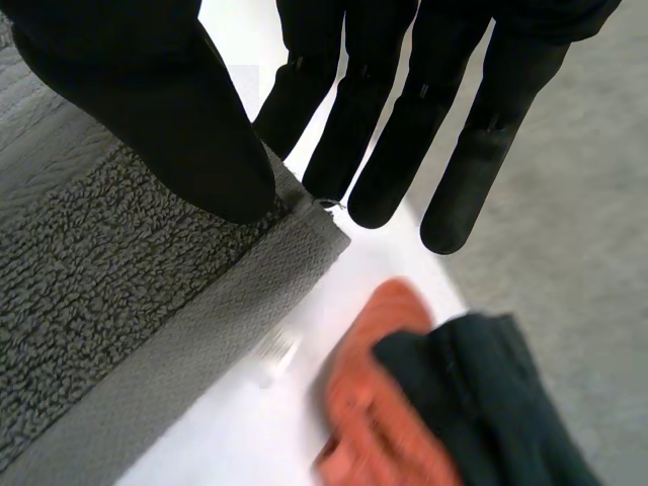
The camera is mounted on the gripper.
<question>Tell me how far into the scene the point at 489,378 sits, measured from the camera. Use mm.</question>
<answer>roughly 222 mm</answer>
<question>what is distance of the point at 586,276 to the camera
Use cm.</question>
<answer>roughly 53.3 cm</answer>
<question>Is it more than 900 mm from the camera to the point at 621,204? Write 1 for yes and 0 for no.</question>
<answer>0</answer>
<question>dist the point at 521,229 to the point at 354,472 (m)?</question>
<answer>roughly 0.455 m</answer>
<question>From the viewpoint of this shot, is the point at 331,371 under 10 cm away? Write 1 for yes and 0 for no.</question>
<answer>0</answer>
